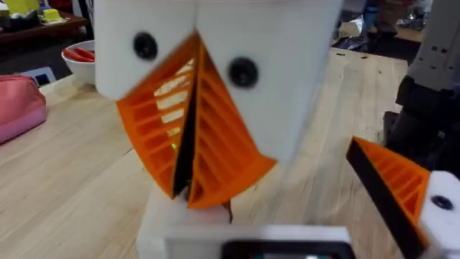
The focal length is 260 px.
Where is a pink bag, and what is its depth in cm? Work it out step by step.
Location: (18, 104)
Opposite edges: (24, 75), (24, 132)
Apparent span = 132 − 75 = 57 px
Actual span ≈ 10.2 cm
Depth = focal length × actual span ÷ apparent span = 260 × 10.2 ÷ 57 = 46.5 cm
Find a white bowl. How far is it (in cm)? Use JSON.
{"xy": [80, 60], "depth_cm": 57.0}
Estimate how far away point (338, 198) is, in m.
0.363
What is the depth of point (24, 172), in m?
0.377
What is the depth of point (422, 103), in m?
0.381
